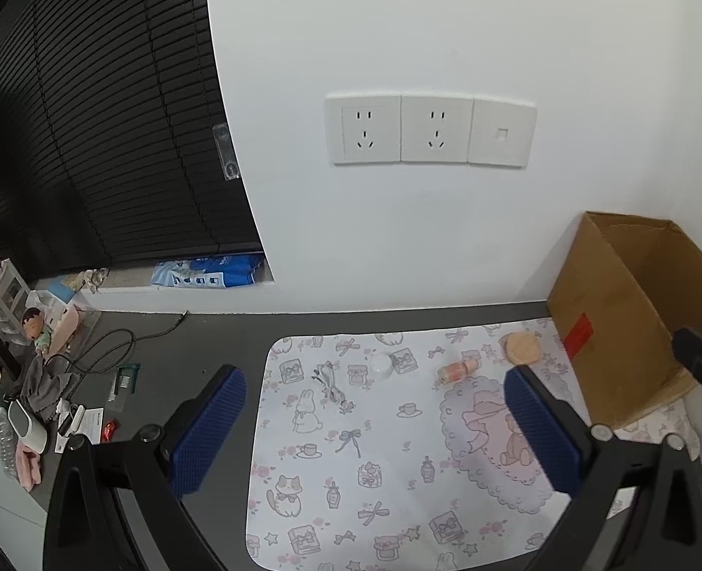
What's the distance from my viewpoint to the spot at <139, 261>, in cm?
approximately 55.4 centimeters
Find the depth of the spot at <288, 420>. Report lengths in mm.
approximately 427 millimeters
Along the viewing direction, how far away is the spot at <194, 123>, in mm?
approximately 347 millimeters
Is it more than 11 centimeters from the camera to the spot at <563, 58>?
yes
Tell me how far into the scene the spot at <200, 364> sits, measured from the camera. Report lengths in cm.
approximately 50.7 centimeters
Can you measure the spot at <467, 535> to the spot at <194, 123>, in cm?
approximately 66.0 centimeters
